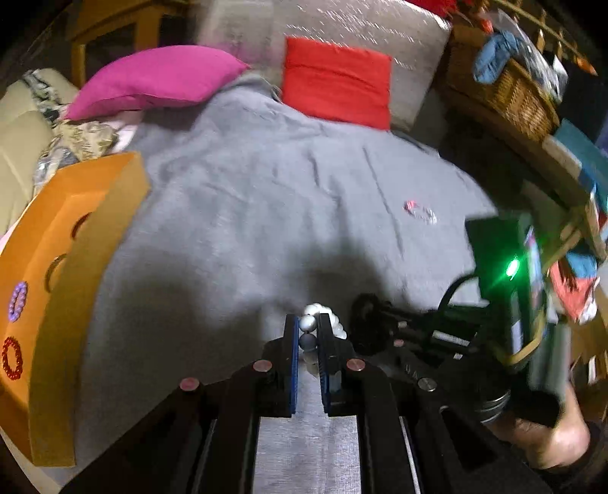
Give the depth of point (436, 224) relative to the camera. Tell me briefly. Answer: By my estimate, point (436, 224) is 32.6 centimetres from the camera.
What depth would a depth sensor at the camera report for point (430, 138)? Tell me briefly. Answer: The range from the camera to point (430, 138) is 88.2 centimetres.
Work out how far point (258, 453) is from the camera's viewpoint. Use a full sentence. Answer: From where the picture was taken, point (258, 453) is about 12.6 centimetres away.
Straight-line distance, point (300, 64) to point (146, 310)? Use a full sentence. Answer: The direct distance between point (300, 64) and point (146, 310) works out to 84.6 centimetres.
Which object lies further away from the lens, point (239, 352) or point (300, 64)? Use a full sentence. Answer: Comparing point (300, 64) and point (239, 352), the more distant object is point (300, 64).
Please compare point (146, 310) and point (164, 247) and say which is nearer to the camera. Use a full sentence. Answer: Of the two, point (146, 310) and point (164, 247), the one nearest the camera is point (146, 310).
In the actual world, point (258, 453) is how far from point (164, 247)? Tell me briefly. Answer: The distance separating point (258, 453) and point (164, 247) is roughly 21.2 centimetres.
What's the as-the-crow-flies distance from point (436, 224) to point (430, 138)? Use a full sentence. Answer: Measured point to point, point (436, 224) and point (430, 138) are 86.3 centimetres apart.
